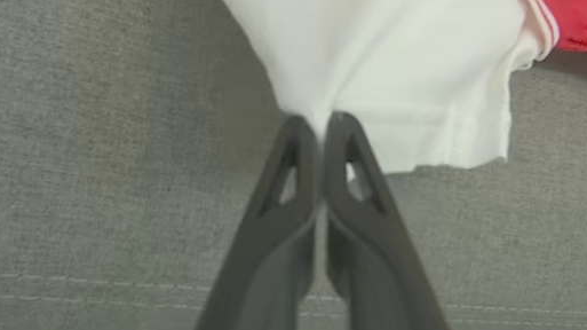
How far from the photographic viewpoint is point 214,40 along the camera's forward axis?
18.7 cm

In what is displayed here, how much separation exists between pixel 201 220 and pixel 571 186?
6.76 inches

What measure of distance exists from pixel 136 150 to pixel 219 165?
2.8 cm

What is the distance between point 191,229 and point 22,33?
81mm

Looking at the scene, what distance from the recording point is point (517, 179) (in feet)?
0.798

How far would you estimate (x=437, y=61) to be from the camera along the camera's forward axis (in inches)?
6.59

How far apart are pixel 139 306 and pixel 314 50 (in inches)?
4.28

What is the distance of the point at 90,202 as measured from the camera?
176mm

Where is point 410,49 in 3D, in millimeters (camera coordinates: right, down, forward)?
(34, -33, 159)

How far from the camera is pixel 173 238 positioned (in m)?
0.188

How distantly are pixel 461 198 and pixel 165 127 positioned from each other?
0.408ft

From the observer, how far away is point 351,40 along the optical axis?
0.132 metres

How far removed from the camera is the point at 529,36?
193 mm

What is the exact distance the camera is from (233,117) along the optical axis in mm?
191

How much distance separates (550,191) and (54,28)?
0.214 metres

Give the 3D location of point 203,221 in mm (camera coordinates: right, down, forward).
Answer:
(-30, 19, 191)

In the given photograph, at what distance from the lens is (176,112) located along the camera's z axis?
0.183 metres

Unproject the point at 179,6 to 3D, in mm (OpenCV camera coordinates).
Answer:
(-38, -53, 182)
